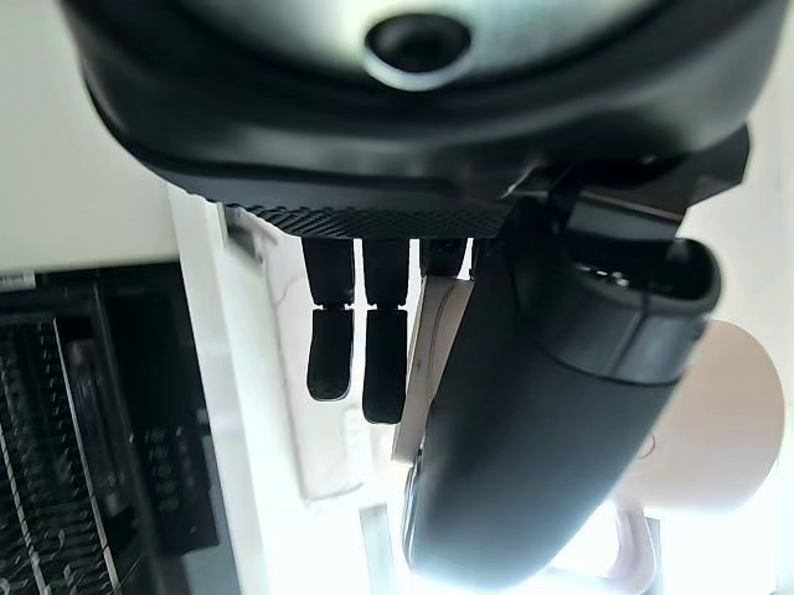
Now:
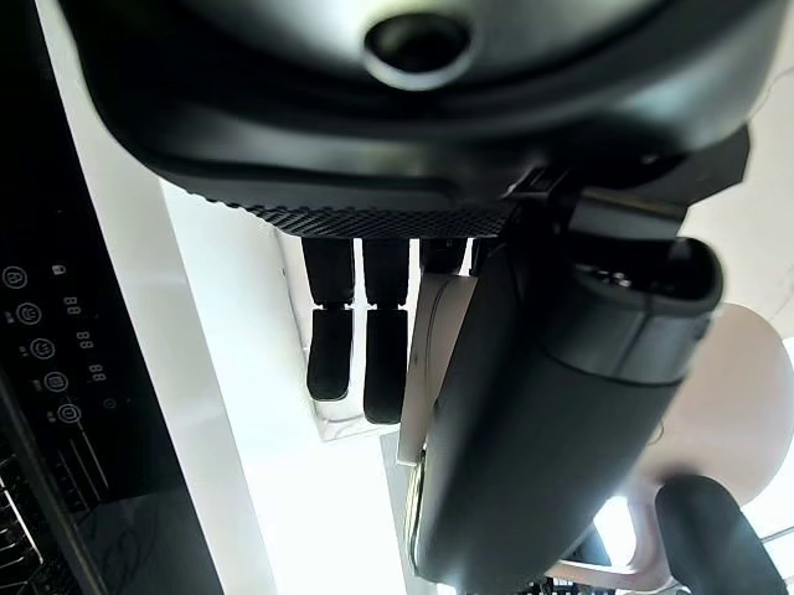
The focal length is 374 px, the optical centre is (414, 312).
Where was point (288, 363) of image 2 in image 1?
[290, 465]
